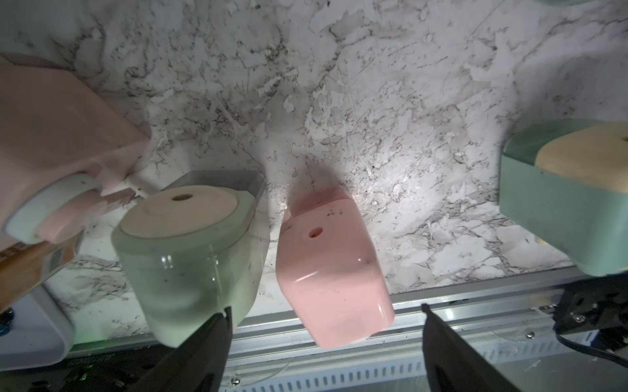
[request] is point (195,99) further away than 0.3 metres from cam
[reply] nope
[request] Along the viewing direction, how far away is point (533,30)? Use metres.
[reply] 0.138 metres
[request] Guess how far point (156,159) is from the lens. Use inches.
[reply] 6.0 inches
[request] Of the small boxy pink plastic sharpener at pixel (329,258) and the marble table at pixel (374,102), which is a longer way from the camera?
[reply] the marble table
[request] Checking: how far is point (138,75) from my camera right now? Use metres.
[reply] 0.133 metres
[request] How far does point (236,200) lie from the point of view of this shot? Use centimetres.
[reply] 10.9 centimetres
